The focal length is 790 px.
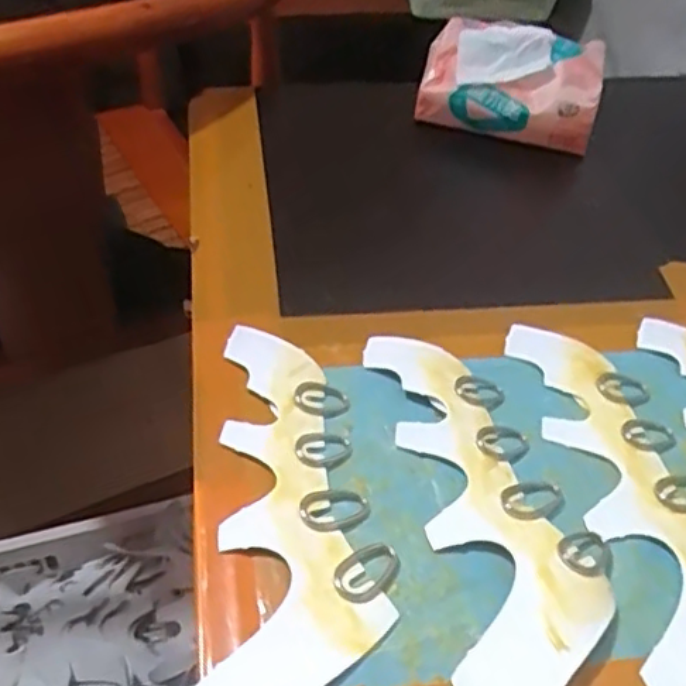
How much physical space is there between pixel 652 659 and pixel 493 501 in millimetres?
93

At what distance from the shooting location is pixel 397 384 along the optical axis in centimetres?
42.5

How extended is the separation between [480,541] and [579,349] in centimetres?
14.4

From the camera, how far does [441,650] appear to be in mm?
329

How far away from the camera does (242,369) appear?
433 mm

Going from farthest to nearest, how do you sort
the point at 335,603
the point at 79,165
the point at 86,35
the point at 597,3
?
the point at 597,3 → the point at 79,165 → the point at 86,35 → the point at 335,603

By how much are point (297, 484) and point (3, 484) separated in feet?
4.32

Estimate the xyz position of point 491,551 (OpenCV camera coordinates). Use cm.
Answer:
(6.8, 9.5, 35.9)

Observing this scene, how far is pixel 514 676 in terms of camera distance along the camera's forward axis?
0.31 meters

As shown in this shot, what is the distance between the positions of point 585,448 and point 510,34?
13.61 inches

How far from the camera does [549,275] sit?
63.6cm

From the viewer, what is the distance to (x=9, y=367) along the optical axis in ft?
2.86

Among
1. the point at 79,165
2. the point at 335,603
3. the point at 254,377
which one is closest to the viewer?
the point at 335,603

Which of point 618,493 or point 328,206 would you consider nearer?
point 618,493

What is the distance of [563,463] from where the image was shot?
0.40 meters

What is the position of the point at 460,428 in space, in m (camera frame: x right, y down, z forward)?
(0.060, 0.044, 0.406)

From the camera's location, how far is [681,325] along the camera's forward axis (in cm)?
47.0

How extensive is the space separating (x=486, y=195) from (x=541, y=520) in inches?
13.74

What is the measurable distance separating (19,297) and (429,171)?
21.28 inches

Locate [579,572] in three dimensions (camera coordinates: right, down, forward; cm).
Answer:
(10.3, 10.0, 34.7)

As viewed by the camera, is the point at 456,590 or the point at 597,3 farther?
the point at 597,3

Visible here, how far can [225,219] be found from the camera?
52.3 centimetres

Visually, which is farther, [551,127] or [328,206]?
[328,206]
